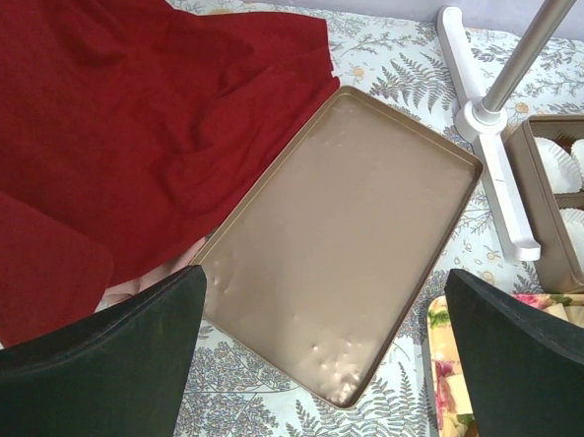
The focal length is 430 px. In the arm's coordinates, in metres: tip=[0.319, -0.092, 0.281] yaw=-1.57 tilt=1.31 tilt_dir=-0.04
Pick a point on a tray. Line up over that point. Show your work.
Tray: at (318, 257)
Where the gripper would land: (292, 365)
Offset right in the image: about 0.023 m
Offset up in the image: about 0.107 m
Image right, in the arm's axes = (cos(yaw), sin(yaw)) = (cos(-1.57), sin(-1.57)) = (0.001, -1.000)
Image up, in the arm's axes = (-sin(yaw), cos(yaw)) = (1.000, 0.001)
Move = offset right * image right + offset up * image up = 0.023 * (0.001, -1.000) + 0.107 * (1.000, 0.001) = (0.107, -0.023) m
Goal = tip + move = (0.319, -0.092) + (0.107, -0.023) = (0.426, -0.115) m
Length of the move = sqrt(0.107^2 + (-0.023)^2) = 0.109 m
Lined up already (within 0.02 m)? 0.109 >= 0.02, so no
